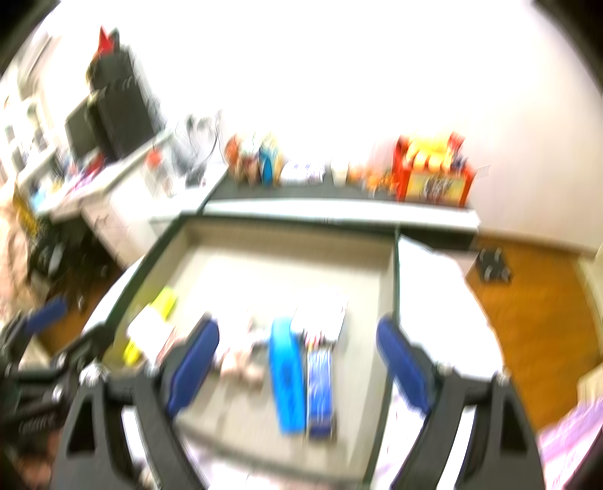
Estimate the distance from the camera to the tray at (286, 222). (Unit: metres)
0.262 meters

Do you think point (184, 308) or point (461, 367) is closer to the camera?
Point (461, 367)

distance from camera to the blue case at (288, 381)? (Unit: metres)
0.176 meters

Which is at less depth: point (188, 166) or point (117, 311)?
Point (117, 311)

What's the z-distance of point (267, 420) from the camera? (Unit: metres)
0.166 meters

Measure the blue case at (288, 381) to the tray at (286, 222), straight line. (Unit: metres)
0.167 meters

